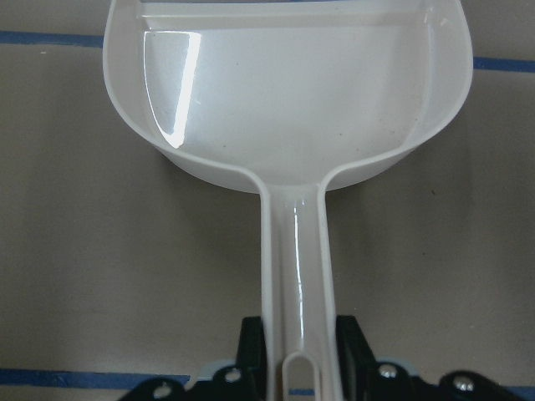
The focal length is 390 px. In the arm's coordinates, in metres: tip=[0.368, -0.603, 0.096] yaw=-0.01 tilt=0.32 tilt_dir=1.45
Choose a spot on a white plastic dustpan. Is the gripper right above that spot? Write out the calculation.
White plastic dustpan: at (287, 102)
Where the gripper would land: (297, 340)
Offset right in the image ≈ 0.006 m (measured parallel to the ground, though from here the point appears left of the landing spot)
Offset up in the image ≈ 0.144 m
Image right, in the arm's axes = (cos(yaw), sin(yaw)) = (cos(-0.01), sin(-0.01)) = (1.000, -0.010)
Image up, in the arm's axes = (-sin(yaw), cos(yaw)) = (0.010, 1.000)
Move = offset right × image right + offset up × image up = 0.006 × (1.000, -0.010) + 0.144 × (0.010, 1.000) = (0.007, 0.144) m
New position = tip + move = (0.368, -0.603) + (0.007, 0.144) = (0.375, -0.459) m
Length of the move = √(0.007² + 0.144²) = 0.144 m
Lined up (within 0.02 m)? 0.144 ≥ 0.02, so no
